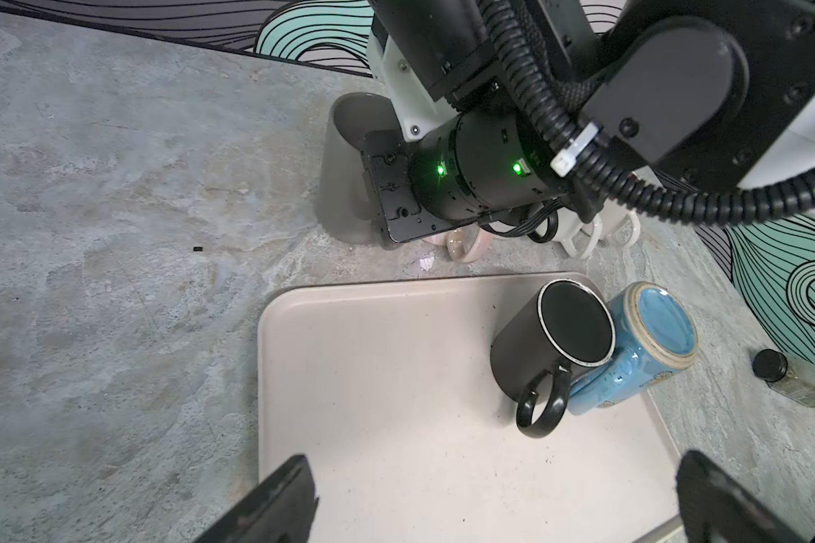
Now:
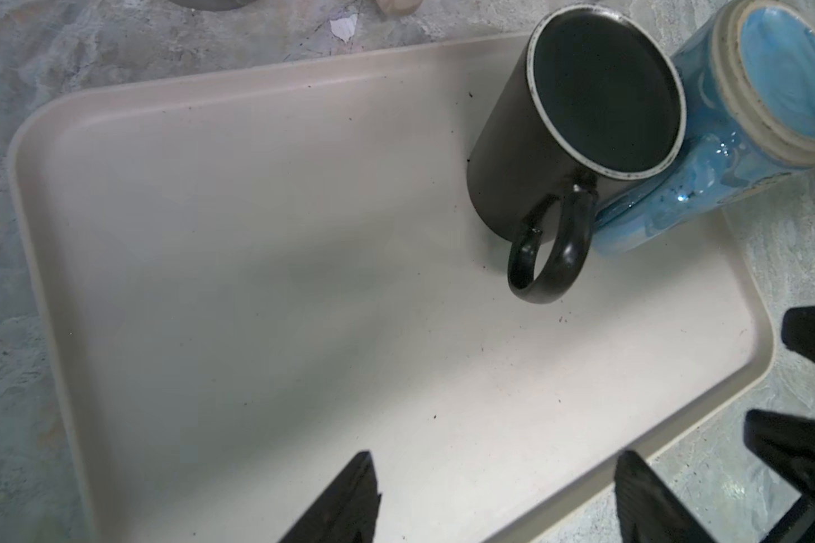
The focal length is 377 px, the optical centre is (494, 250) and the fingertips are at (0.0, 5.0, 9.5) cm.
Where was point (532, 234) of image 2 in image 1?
[531, 395]
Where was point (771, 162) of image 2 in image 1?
[660, 365]
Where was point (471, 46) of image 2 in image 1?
[496, 280]
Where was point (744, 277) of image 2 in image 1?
[670, 446]
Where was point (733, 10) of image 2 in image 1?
[634, 288]
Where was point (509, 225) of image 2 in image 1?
[516, 390]
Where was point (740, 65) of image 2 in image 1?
[638, 315]
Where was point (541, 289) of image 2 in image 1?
[540, 426]
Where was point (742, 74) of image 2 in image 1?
[639, 319]
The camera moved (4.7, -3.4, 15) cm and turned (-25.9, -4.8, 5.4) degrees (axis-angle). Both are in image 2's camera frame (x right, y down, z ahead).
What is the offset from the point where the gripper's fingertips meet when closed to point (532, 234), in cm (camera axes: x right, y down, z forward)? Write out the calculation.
In image 1: (531, 395)
Lens distortion: small
Without the rotation = (531, 395) rotated by (25.9, 4.8, -5.4) degrees = (565, 213)
Disparity in x = 565 - 532 = 33 px
Pixels from centre = 565 - 494 = 71 px
Depth = (focal length * move right - pixels from centre * move ahead) / disparity = (377 * 4.7 - 71 * 15) / 33 = (1771.9 - 1065) / 33 = 706.9 / 33 = 21.4 cm
Right of the camera = (x - centre x) * depth / focal length = (532 - 494) * 21.4 / 377 = 2.2 cm
Down from the camera = (y - centre y) * depth / focal length = (234 - 250) * 21.4 / 377 = -0.9 cm
From the fingertips = (right, down, depth) - fingertips = (2.2, -0.9, 21.4) - (0.0, 5.0, 9.5) = (2.2, -5.9, 11.9) cm
Between the fingers? no
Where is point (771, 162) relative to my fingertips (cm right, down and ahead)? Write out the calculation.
In image 1: (660, 365)
Lens distortion: small
Without the rotation = (660, 365) rotated by (25.9, 4.8, -5.4) degrees = (697, 174)
Disparity in x = 697 - 771 = -74 px
Pixels from centre = 697 - 494 = 203 px
Depth = (focal length * move right - pixels from centre * move ahead) / disparity = (377 * 4.7 - 203 * 15) / (-74) = (1771.9 - 3045) / (-74) = -1273.1 / (-74) = 17.2 cm
Right of the camera ≈ 12.7 cm
Down from the camera ≈ -3.8 cm
From the fingertips = (right, down, depth) - fingertips = (12.7, -3.8, 17.2) - (0.0, 5.0, 9.5) = (12.7, -8.8, 7.7) cm
Between the fingers? no
